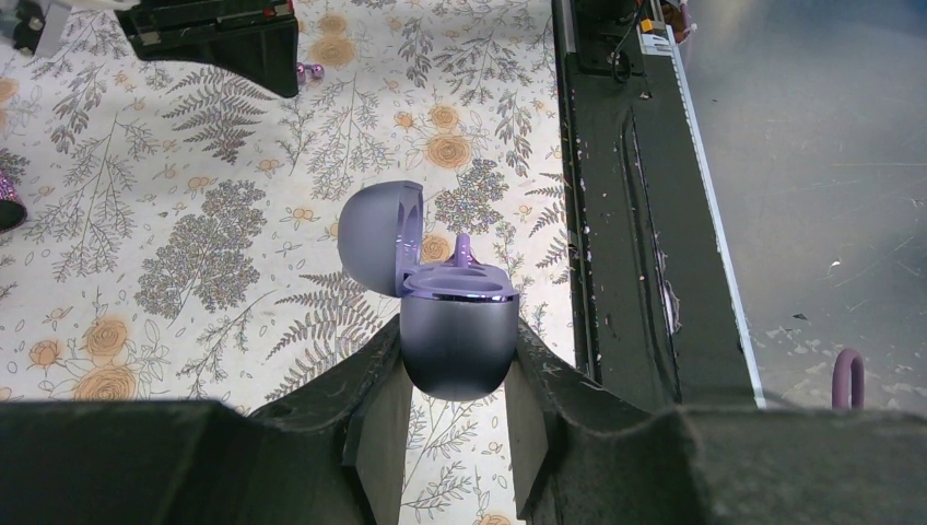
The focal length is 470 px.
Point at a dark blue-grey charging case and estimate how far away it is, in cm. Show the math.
Location: (458, 295)
Edges: (374, 185), (495, 388)
Size in the image = sqrt((495 - 374)^2 + (388 - 185)^2) = 236 px
Real size: about 5.3 cm
Depth = focal length * real size / size in the image = 470 * 5.3 / 236 = 10.6 cm
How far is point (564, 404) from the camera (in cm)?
7.9
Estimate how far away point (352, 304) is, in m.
0.365
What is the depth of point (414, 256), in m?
0.111
